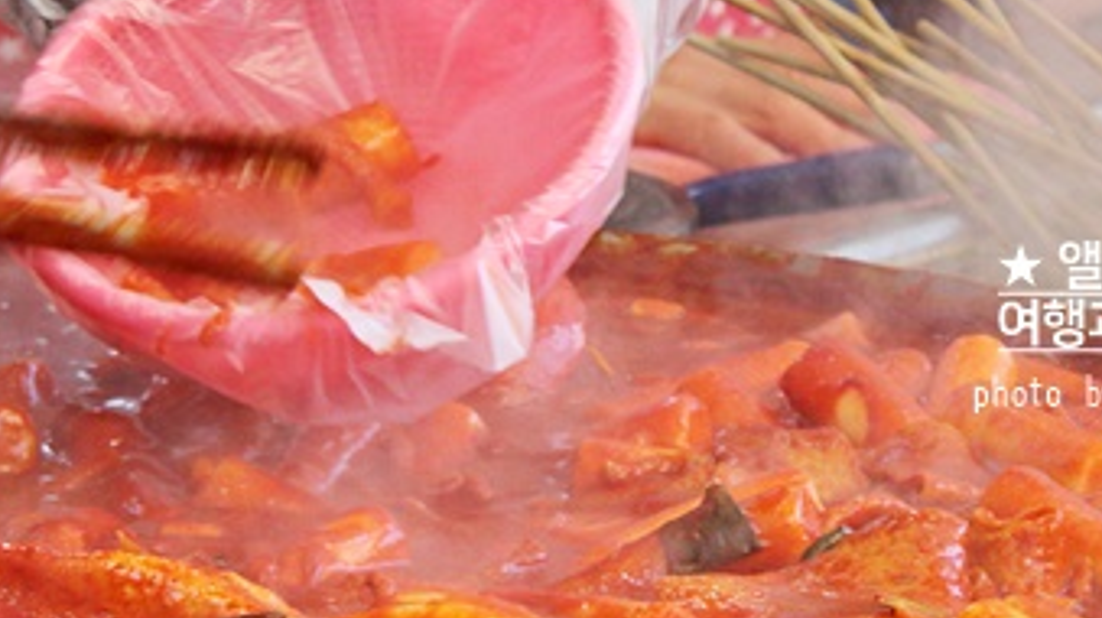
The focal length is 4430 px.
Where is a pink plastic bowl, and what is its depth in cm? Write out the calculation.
Position in the image: (355, 40)
Edge pixels: (37, 268), (635, 27)
Span in the image = √((635 - 37)² + (268 - 27)²) = 645 px
Actual span ≈ 21.2 cm
Depth = focal length · actual span / span in the image = 4430 · 21.2 / 645 = 145.6 cm
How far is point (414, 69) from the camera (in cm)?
150.1
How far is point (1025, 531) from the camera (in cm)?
133.5
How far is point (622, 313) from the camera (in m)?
1.590
